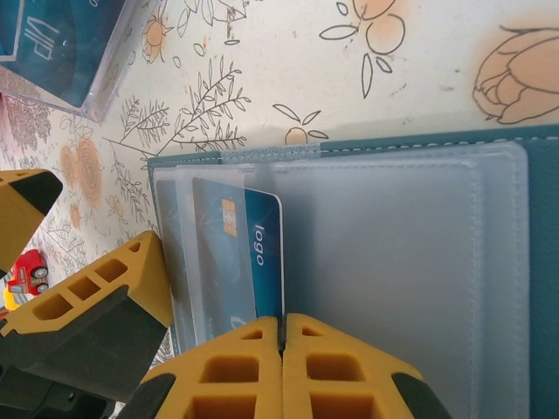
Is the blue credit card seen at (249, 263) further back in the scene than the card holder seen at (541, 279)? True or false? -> True.
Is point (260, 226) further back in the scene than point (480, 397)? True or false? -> True.
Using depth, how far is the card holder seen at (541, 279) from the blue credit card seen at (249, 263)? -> 7.5 cm.
